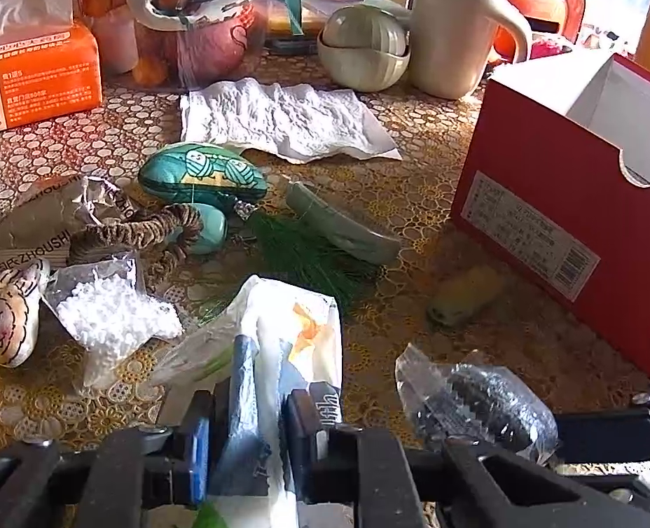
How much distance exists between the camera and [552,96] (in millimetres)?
385

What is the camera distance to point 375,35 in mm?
450

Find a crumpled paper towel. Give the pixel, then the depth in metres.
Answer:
(291, 120), 0.433 metres

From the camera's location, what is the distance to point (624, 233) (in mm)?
263

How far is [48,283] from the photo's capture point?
223mm

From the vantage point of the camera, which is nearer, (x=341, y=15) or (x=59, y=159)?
(x=59, y=159)

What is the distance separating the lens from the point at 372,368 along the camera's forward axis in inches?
10.06

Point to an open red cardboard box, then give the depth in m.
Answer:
(604, 218), 0.270 m

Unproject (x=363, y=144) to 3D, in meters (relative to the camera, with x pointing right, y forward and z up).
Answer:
(0.031, 0.408, 0.094)

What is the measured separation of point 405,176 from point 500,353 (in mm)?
169

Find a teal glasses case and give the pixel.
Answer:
[203,173]

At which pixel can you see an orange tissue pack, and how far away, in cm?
[24,82], 35.4 cm

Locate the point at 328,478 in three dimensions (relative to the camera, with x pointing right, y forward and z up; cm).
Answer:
(0.1, 9.6, -4.2)

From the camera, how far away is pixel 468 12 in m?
0.456

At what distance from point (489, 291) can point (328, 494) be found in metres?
0.222

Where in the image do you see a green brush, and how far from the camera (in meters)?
(312, 253), 0.282 meters

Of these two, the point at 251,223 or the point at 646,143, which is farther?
the point at 646,143

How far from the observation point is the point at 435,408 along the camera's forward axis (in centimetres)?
15.7

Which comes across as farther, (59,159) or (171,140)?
(171,140)

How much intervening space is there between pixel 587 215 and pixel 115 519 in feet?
0.949

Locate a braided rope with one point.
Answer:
(129,231)

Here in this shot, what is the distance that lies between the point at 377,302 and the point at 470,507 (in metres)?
0.217

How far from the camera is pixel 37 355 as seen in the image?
226mm
